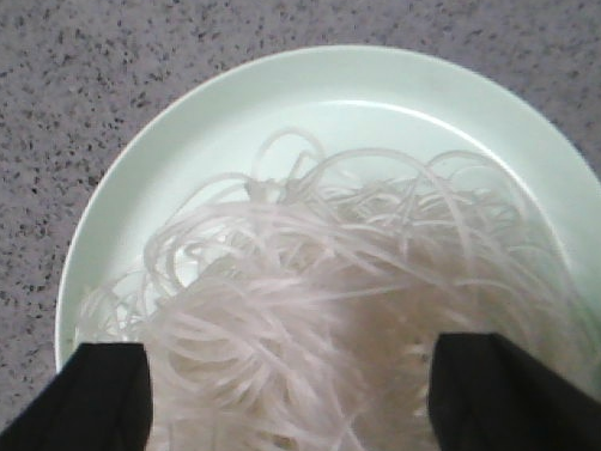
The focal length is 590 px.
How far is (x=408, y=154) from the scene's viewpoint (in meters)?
0.22

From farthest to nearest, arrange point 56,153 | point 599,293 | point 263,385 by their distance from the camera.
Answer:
point 56,153 > point 599,293 > point 263,385

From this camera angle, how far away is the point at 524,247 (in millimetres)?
202

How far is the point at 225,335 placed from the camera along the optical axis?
16.7 centimetres

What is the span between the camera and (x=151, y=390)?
102 millimetres

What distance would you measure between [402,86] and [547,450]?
15.7 centimetres

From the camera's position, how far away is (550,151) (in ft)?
0.66

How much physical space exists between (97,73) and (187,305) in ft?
0.39

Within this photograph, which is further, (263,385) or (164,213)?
(164,213)

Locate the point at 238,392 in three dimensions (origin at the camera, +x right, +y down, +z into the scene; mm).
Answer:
(-16, 43, 151)

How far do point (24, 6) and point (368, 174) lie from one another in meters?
0.17

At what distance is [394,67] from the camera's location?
0.702ft

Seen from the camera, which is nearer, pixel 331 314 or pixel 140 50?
pixel 331 314

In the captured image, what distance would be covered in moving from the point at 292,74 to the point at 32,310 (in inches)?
5.20

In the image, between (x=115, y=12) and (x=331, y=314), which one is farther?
(x=115, y=12)

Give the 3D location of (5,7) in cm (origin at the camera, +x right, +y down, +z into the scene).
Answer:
(-13.0, -9.6, 25.6)

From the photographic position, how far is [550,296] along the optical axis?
196mm

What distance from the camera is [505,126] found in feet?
0.68

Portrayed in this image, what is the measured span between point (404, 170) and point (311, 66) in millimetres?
52

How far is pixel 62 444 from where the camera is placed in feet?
0.25

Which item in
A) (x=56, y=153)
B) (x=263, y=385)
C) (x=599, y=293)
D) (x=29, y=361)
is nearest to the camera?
(x=263, y=385)

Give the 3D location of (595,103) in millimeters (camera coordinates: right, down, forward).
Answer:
(106, -44, 218)

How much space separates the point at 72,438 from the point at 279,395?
84mm
